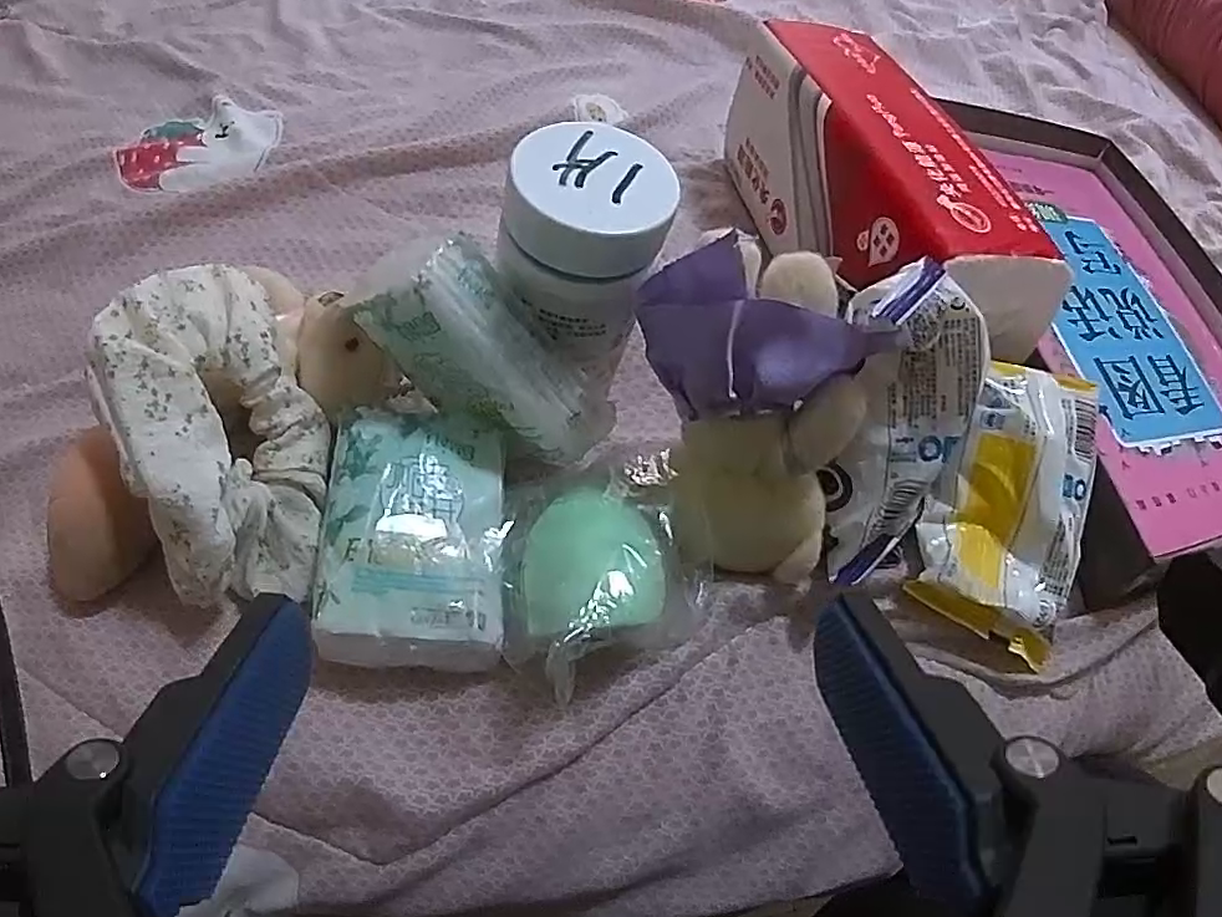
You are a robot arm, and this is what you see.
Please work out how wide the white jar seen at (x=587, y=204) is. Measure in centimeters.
about 4.3 cm
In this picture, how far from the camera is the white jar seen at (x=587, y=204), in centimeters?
about 19.8 cm
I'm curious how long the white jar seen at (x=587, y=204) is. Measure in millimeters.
about 63 mm
